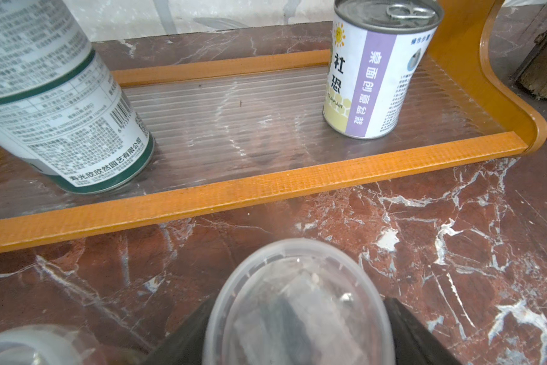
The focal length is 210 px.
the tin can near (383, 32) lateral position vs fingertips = right 5.3 cm
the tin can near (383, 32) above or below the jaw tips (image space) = above
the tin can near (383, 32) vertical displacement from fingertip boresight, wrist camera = up 11.0 cm
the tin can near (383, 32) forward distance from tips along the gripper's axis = 9.7 cm
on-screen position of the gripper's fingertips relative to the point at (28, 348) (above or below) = above
